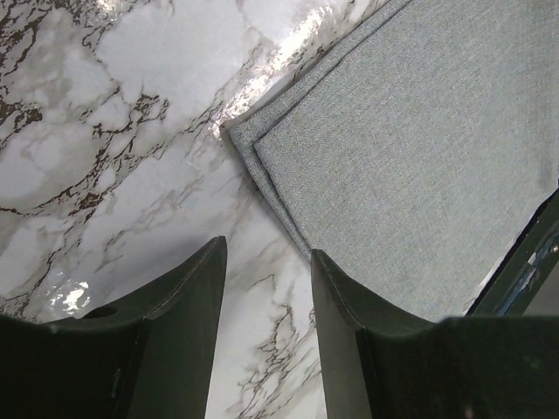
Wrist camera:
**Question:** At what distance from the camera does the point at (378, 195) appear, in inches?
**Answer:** It's roughly 8.4 inches from the lens.

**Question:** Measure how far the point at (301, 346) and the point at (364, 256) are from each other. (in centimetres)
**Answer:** It's about 7.2 centimetres.

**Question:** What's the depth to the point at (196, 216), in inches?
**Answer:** Close to 6.0 inches.

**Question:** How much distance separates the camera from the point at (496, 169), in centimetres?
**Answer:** 29.3 centimetres from the camera.

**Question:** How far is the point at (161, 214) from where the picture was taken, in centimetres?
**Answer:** Roughly 14.4 centimetres from the viewpoint.

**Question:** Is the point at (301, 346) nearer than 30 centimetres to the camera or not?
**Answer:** yes

